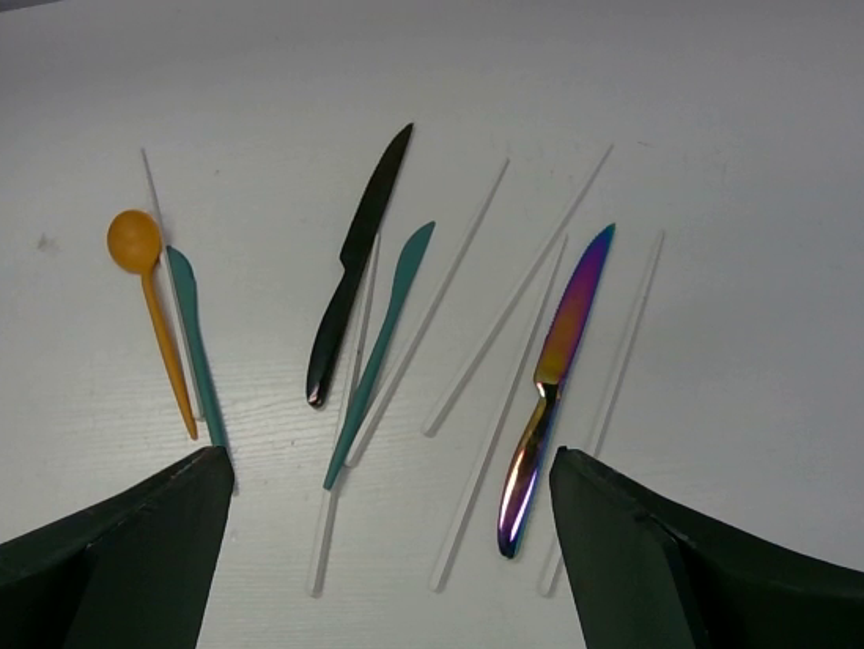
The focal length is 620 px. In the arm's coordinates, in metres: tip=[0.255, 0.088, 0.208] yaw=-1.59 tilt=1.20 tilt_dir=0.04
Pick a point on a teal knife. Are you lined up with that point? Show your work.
Teal knife: pixel (414, 251)
Where the gripper would land if lowered straight down: (452, 538)
Offset right in the picture ≈ -0.019 m
Offset up in the picture ≈ 0.184 m
Picture right, in the arm's axes = (cos(yaw), sin(yaw)) = (cos(-1.59), sin(-1.59)) = (-0.019, -1.000)
Picture up, in the arm's axes = (-sin(yaw), cos(yaw)) = (1.000, -0.019)
Move = offset right × picture right + offset up × picture up = -0.019 × (-0.019, -1.000) + 0.184 × (1.000, -0.019) = (0.184, 0.016) m
New position = tip + move = (0.255, 0.088) + (0.184, 0.016) = (0.439, 0.104) m
Length of the move = √(0.184² + 0.016²) = 0.185 m
Lined up (within 0.02 m)? 0.185 ≥ 0.02, so no
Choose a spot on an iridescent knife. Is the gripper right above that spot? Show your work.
Iridescent knife: pixel (557, 355)
Where the gripper would land if lowered straight down: (452, 538)
Offset right in the picture ≈ 0.066 m
Offset up in the picture ≈ 0.103 m
Picture right, in the arm's axes = (cos(yaw), sin(yaw)) = (cos(-1.59), sin(-1.59)) = (-0.019, -1.000)
Picture up, in the arm's axes = (-sin(yaw), cos(yaw)) = (1.000, -0.019)
Move = offset right × picture right + offset up × picture up = 0.066 × (-0.019, -1.000) + 0.103 × (1.000, -0.019) = (0.102, -0.068) m
New position = tip + move = (0.255, 0.088) + (0.102, -0.068) = (0.357, 0.020) m
Length of the move = √(0.102² + (-0.068)²) = 0.123 m
Lined up (within 0.02 m)? 0.123 ≥ 0.02, so no
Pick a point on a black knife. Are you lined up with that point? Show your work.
Black knife: pixel (354, 252)
Where the gripper would land if lowered straight down: (452, 538)
Offset right in the picture ≈ -0.058 m
Offset up in the picture ≈ 0.184 m
Picture right, in the arm's axes = (cos(yaw), sin(yaw)) = (cos(-1.59), sin(-1.59)) = (-0.019, -1.000)
Picture up, in the arm's axes = (-sin(yaw), cos(yaw)) = (1.000, -0.019)
Move = offset right × picture right + offset up × picture up = -0.058 × (-0.019, -1.000) + 0.184 × (1.000, -0.019) = (0.185, 0.055) m
New position = tip + move = (0.255, 0.088) + (0.185, 0.055) = (0.440, 0.143) m
Length of the move = √(0.185² + 0.055²) = 0.193 m
Lined up (within 0.02 m)? 0.193 ≥ 0.02, so no
